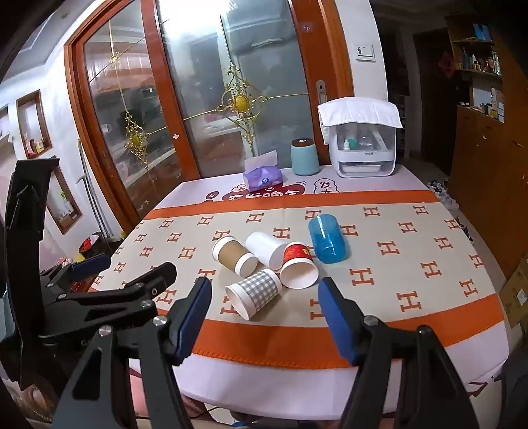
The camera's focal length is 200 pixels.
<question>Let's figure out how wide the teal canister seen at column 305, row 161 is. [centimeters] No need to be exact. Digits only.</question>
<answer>10</answer>
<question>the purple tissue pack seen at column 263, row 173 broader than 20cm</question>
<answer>no</answer>
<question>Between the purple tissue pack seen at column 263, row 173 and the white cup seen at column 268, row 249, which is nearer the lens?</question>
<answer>white cup</answer>
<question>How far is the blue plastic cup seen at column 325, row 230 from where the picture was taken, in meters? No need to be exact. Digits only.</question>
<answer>0.42</answer>
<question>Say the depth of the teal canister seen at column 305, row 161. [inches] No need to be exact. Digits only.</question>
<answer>29</answer>
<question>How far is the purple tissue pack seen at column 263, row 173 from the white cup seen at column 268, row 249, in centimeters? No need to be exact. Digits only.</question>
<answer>41</answer>
